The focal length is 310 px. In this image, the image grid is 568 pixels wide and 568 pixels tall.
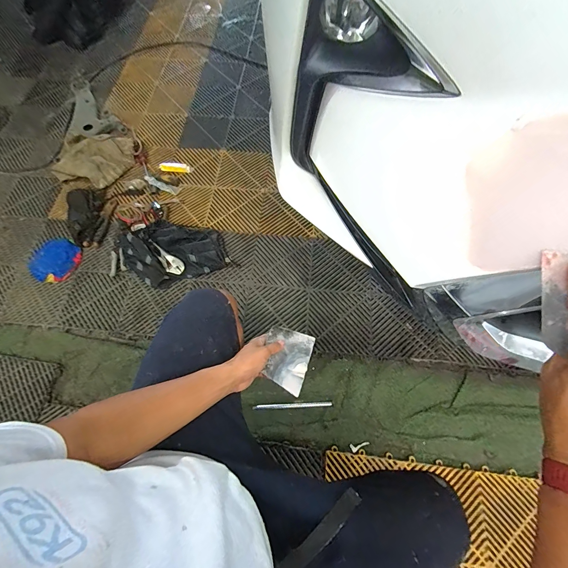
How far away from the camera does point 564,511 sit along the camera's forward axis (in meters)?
0.25

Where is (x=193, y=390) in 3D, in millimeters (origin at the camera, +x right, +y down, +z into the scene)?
(-148, 175, 500)

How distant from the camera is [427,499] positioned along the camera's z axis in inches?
19.71

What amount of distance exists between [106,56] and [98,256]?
3.957 feet

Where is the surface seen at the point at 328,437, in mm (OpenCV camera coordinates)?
(121, 417, 830)

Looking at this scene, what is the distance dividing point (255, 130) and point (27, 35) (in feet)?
4.00

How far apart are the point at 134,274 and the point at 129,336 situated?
0.20 metres

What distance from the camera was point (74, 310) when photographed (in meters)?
0.97

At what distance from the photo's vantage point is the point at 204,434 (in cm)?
53.1

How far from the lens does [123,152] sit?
1.22m

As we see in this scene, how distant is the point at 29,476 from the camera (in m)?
0.26

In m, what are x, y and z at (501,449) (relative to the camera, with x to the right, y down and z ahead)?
(0.587, 0.447, 0.825)

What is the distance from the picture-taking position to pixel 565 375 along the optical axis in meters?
0.27

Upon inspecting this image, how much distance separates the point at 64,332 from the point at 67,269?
214 millimetres

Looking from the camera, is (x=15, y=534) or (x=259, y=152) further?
(x=259, y=152)

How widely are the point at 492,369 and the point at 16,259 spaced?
5.167 feet

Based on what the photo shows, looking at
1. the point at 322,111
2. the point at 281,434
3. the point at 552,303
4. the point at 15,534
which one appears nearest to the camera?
the point at 15,534

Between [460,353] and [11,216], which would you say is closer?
[460,353]

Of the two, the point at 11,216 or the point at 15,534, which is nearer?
the point at 15,534

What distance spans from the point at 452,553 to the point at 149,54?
212.3cm

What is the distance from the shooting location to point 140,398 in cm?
45.0

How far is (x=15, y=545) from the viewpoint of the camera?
0.668 feet

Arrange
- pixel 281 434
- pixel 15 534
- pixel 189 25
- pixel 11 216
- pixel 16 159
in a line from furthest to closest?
pixel 189 25 → pixel 16 159 → pixel 11 216 → pixel 281 434 → pixel 15 534
